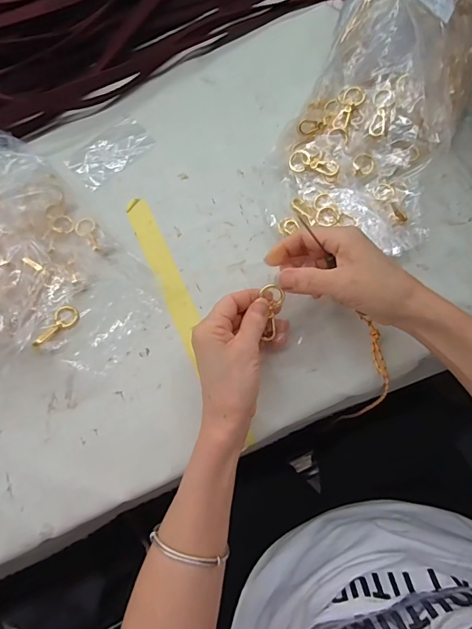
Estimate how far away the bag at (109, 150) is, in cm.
44.1
